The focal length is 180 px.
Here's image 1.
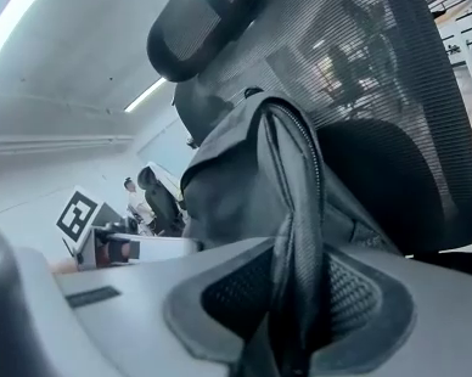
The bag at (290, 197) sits 0.097 metres from the camera.
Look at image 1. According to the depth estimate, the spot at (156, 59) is 0.330 metres from the camera.
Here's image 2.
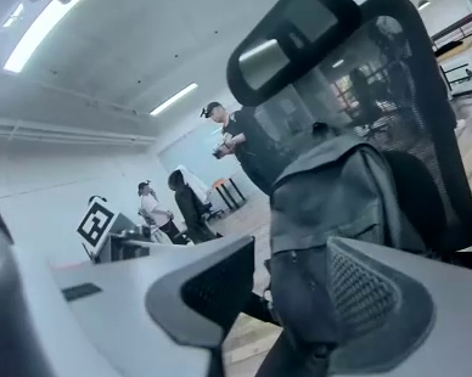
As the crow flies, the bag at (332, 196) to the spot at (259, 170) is 0.324 metres.
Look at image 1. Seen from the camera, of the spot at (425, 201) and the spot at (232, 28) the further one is the spot at (232, 28).
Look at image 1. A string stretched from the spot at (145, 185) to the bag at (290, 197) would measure 1.628 metres.
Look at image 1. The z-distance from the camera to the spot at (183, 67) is 0.347 metres.
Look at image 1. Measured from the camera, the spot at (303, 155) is 0.095 metres away.
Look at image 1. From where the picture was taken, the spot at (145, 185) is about 1.534 metres away.
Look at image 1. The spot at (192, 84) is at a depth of 0.390 metres.
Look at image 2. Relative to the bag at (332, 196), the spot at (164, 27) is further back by 2.394 metres.
